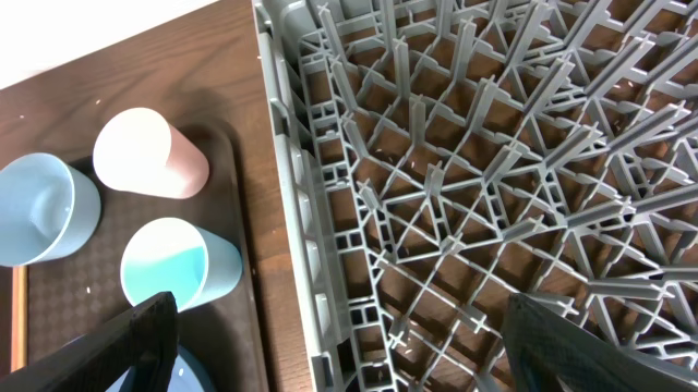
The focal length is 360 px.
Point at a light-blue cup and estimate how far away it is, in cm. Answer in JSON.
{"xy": [49, 196], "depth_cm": 41.2}
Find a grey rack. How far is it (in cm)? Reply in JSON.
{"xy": [590, 163], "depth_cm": 30.0}
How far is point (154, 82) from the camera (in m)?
0.430
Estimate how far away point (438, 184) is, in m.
0.273
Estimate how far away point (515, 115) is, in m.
0.324
